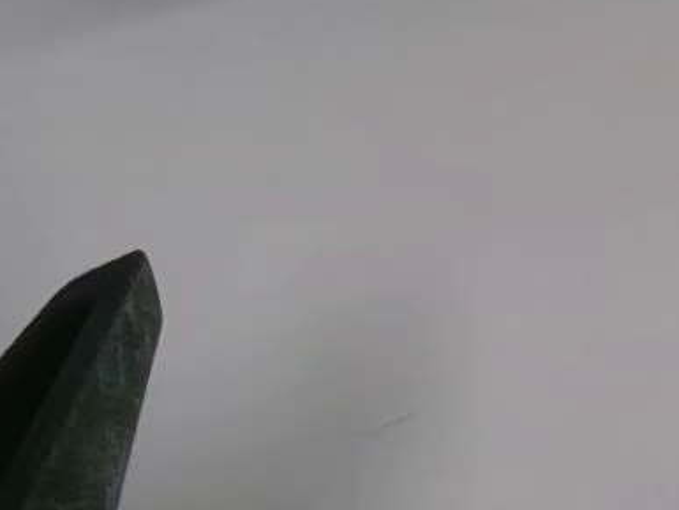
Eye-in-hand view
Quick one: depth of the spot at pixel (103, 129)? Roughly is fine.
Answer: 31 centimeters
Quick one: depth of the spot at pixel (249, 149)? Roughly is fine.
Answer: 30 centimeters
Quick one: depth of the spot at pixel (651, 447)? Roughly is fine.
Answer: 26 centimeters
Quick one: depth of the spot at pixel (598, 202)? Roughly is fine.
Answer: 28 centimeters
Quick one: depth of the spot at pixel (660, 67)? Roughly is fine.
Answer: 29 centimeters
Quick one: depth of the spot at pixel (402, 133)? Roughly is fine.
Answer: 30 centimeters
